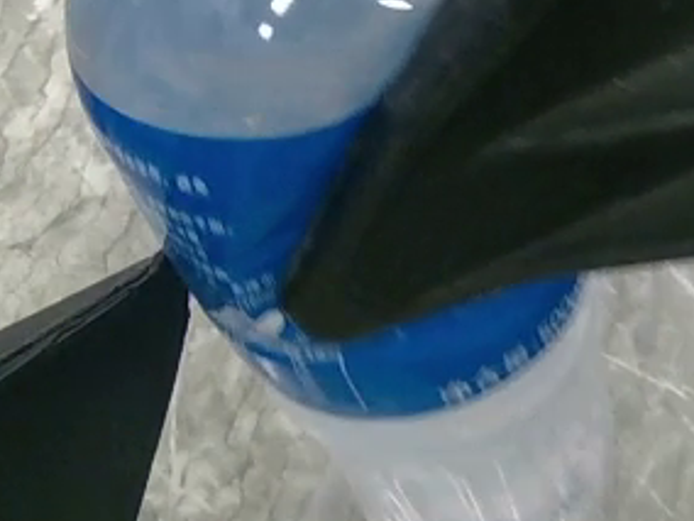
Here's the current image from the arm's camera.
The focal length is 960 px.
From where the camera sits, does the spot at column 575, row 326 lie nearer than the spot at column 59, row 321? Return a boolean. False
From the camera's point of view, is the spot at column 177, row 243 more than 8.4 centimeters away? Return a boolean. True
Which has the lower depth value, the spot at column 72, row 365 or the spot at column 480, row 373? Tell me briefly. The spot at column 72, row 365 is the nearer one.
